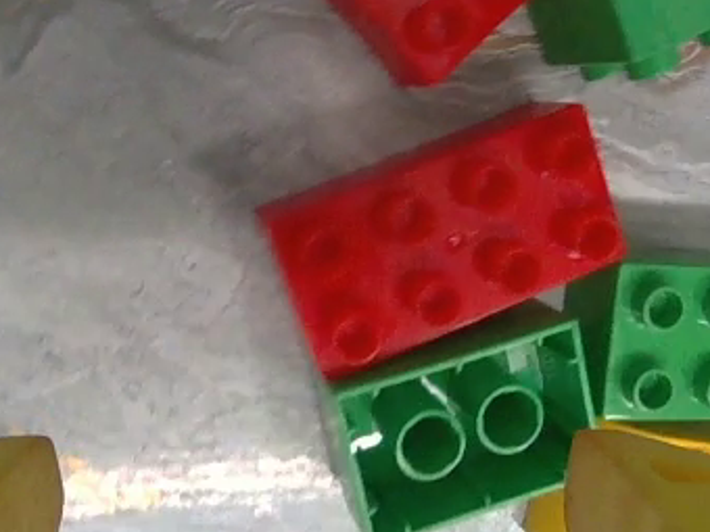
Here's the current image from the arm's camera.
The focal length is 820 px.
Q1. Which direction, left or right, would you tug the green brick near (462,428) to get it farther from the middle of the image?
A1. right

Q2. To turn away from the green brick near (462,428), should the wrist camera pan left or right?
A2. left

